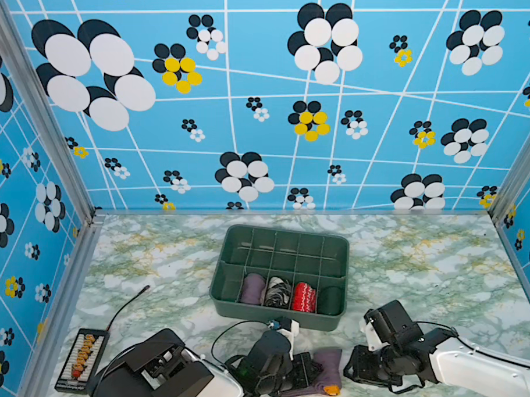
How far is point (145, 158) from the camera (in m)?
1.134
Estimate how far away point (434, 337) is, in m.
0.670
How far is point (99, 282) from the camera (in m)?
1.081
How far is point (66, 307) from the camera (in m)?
1.053
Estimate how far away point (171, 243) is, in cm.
115.5
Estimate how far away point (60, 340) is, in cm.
99.1
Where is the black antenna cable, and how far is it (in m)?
(145, 288), 1.067 m
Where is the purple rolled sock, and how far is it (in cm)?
(253, 283), 99.8 cm
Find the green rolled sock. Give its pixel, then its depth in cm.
(329, 294), 98.7 cm
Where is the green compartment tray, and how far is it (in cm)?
(301, 274), 100.8 cm
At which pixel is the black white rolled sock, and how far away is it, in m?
(278, 291), 0.978 m
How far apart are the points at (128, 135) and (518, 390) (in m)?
0.971
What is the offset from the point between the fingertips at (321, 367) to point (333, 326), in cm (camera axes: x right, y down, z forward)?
3.6, -7.6, 7.1
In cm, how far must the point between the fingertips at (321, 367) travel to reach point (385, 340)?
21.0
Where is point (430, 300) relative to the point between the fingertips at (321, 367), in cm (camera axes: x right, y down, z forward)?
27.9, -13.0, 12.2
